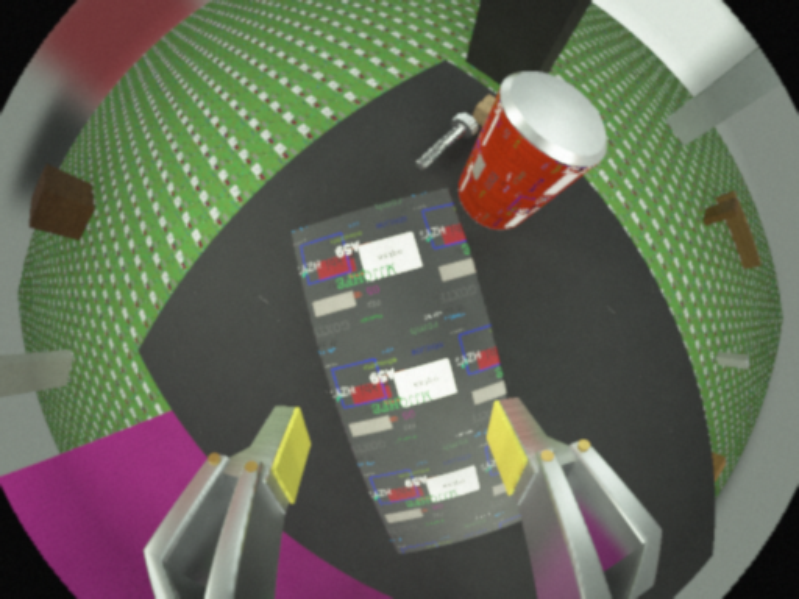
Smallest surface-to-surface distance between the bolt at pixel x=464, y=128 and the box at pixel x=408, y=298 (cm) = 5
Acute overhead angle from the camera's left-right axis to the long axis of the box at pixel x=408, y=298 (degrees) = 74
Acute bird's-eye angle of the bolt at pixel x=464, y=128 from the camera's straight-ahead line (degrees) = 44
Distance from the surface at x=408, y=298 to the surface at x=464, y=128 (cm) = 17
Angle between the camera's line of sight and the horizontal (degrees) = 87
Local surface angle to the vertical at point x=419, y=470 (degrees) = 90
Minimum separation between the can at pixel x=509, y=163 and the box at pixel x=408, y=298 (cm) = 3
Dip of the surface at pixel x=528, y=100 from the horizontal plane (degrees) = 0
